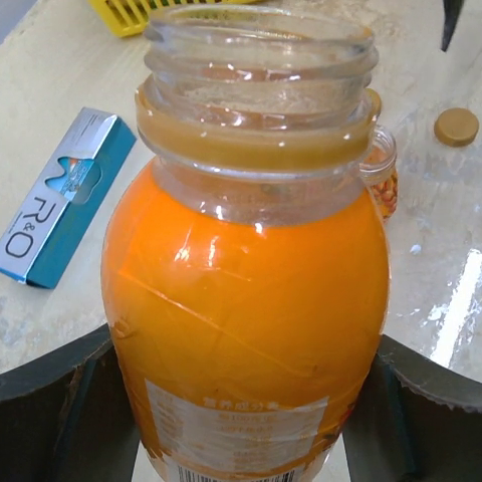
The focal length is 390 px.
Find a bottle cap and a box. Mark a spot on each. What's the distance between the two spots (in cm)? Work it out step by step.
Bottle cap: pixel (456, 126), depth ≈ 38.3 cm
Box: pixel (34, 250), depth ≈ 35.9 cm
Offset in the image plane ≈ 42.0 cm
Depth offset = 38.3 - 35.9 = 2.4 cm
Distance = √(offset in the image plane² + depth offset²) = √(42.0² + 2.4²) = 42.1 cm
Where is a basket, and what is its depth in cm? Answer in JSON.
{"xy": [126, 17], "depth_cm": 46.2}
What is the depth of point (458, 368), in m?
0.32
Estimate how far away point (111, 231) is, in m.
0.08
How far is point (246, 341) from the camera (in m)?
0.07
